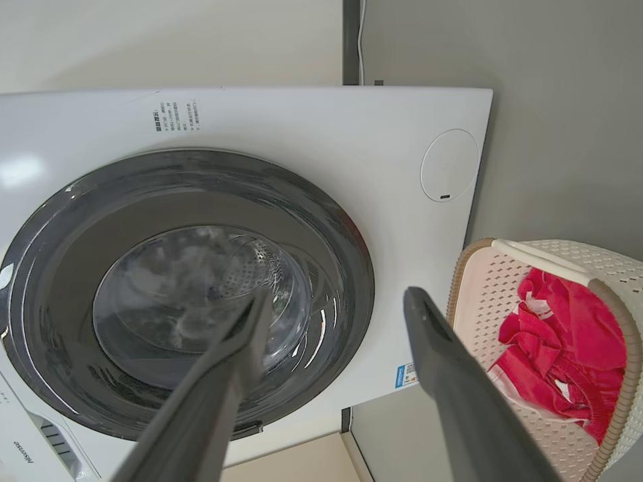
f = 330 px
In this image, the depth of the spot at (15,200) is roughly 0.34m.
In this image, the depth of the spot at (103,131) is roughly 0.36m.
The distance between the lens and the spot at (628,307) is 0.23m.
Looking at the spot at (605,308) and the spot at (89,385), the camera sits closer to the spot at (605,308).
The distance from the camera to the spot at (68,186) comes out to 0.34m.
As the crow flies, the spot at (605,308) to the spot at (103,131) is 0.54m.
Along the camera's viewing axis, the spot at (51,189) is 0.35m out.
